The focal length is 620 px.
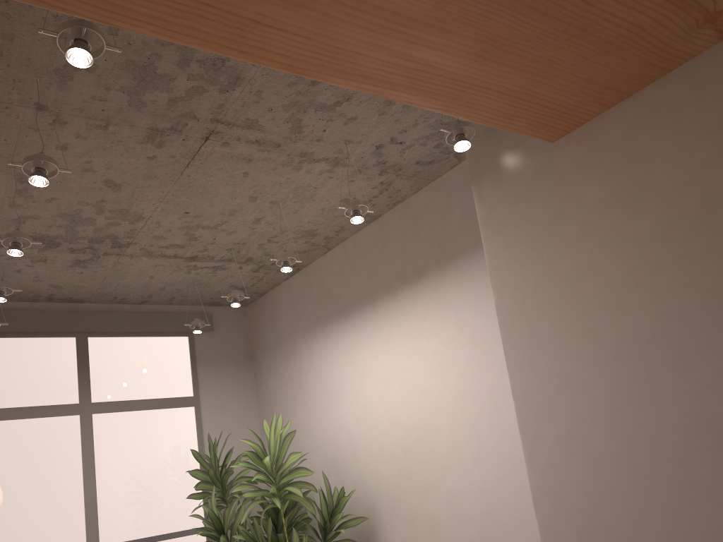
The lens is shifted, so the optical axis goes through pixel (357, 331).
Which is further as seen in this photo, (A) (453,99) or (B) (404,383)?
(B) (404,383)

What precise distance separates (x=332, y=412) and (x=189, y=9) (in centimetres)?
393

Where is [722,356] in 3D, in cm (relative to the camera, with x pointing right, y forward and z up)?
(115, 195, -8)

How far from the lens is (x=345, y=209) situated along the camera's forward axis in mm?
3326

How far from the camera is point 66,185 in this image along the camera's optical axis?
3480 millimetres

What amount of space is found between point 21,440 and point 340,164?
3.52 metres

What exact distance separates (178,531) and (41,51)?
4.28m

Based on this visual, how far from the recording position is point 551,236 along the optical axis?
249 cm

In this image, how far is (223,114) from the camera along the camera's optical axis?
3023mm

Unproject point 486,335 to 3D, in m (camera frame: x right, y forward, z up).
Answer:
(0.78, 3.73, -0.02)

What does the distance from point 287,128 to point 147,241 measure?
1697 millimetres

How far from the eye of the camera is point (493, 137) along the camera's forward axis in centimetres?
273

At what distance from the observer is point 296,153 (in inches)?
138

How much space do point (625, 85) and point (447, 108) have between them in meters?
0.62

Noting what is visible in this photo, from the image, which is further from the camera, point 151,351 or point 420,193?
point 151,351

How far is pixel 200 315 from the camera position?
617 centimetres

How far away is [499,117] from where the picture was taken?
7.28 ft

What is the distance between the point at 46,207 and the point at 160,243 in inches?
35.9

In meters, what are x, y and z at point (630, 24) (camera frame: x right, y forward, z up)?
(0.79, 1.80, 0.89)

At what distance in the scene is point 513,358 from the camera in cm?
265

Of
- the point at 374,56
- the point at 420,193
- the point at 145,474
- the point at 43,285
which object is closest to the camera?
the point at 374,56

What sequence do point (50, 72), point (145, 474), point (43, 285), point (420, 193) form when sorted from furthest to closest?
point (145, 474), point (43, 285), point (420, 193), point (50, 72)

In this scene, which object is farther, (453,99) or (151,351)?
(151,351)
